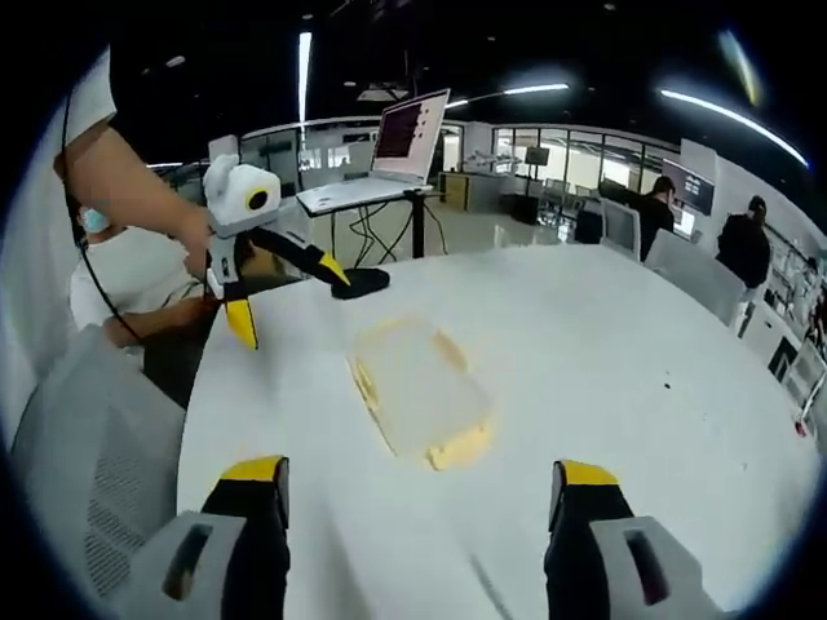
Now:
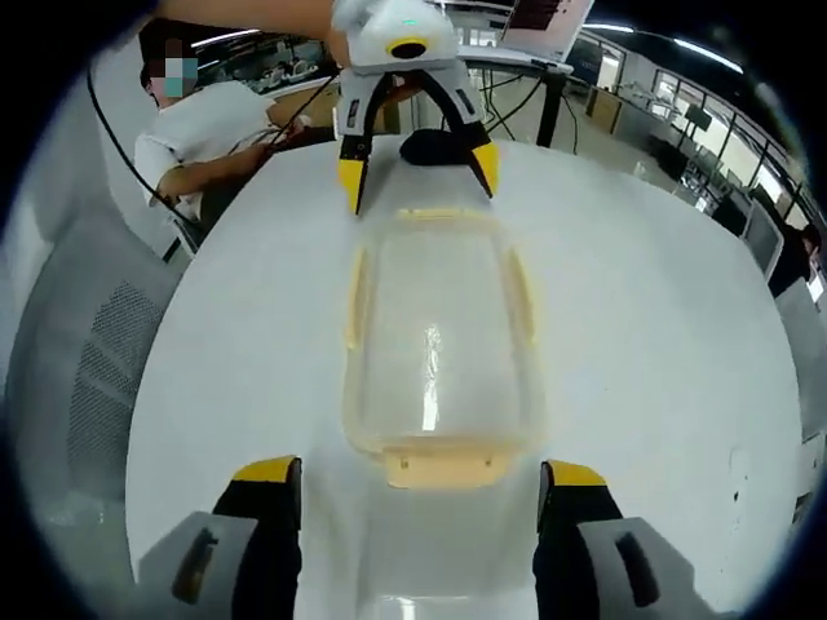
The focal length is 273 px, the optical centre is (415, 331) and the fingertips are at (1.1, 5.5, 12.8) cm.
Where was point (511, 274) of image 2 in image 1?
[442, 344]
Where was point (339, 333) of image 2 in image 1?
[360, 409]
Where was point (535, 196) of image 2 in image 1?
[433, 296]
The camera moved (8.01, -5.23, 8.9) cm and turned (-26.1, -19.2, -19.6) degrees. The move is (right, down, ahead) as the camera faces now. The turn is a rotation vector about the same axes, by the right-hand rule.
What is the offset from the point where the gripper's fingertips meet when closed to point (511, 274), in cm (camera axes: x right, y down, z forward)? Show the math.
Same point in image 1: (442, 344)
Lens distortion: too large to triangulate
Estimated depth ~ 19.1 cm
Right of the camera ~ 7.1 cm
Down from the camera ~ -4.2 cm
From the fingertips = (right, down, depth) - fingertips = (7.1, -4.2, 19.1) - (1.1, 5.5, 12.8) = (6.0, -9.7, 6.3) cm
Between the fingers? no
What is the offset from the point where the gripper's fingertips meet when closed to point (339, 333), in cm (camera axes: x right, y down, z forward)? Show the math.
Same point in image 1: (360, 409)
Lens distortion: small
Without the rotation = (360, 409) rotated by (26.1, 19.2, 19.6) degrees = (451, 276)
Shift in x = 451 - 339 = 112 px
Pixels from centre = 451 - 415 = 36 px
Depth = (focal length * move right - pixels from centre * move ahead) / shift = (273 * 8.01 - 36 * 8.9) / 112 = (2186.73 - 320.4) / 112 = 1866.33 / 112 = 16.7 cm
Right of the camera ~ -4.8 cm
Down from the camera ~ 0.2 cm
From the fingertips = (right, down, depth) - fingertips = (-4.8, 0.2, 16.7) - (1.1, 5.5, 12.8) = (-5.9, -5.3, 3.9) cm
Between the fingers? no
